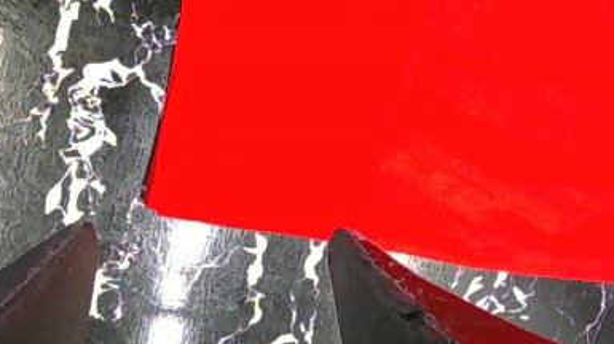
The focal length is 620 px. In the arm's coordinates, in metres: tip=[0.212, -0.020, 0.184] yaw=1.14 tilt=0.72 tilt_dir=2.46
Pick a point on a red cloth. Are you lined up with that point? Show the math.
Red cloth: at (453, 48)
Going straight down, the gripper lands at: (143, 138)
Gap right in the picture ≈ 0.169 m
Gap up in the picture ≈ 0.048 m
Picture right, in the arm's axes = (cos(yaw), sin(yaw)) = (cos(1.14), sin(1.14)) = (0.418, 0.909)
Picture up, in the arm's axes = (-sin(yaw), cos(yaw)) = (-0.909, 0.418)
Move = gap right × picture right + gap up × picture up = 0.169 × (0.418, 0.909) + 0.048 × (-0.909, 0.418) = (0.027, 0.174) m
Goal = tip + move = (0.212, -0.020) + (0.027, 0.174) = (0.239, 0.154) m
Length of the move = √(0.027² + 0.174²) = 0.176 m
Lined up (within 0.02 m)? 0.176 ≥ 0.02, so no
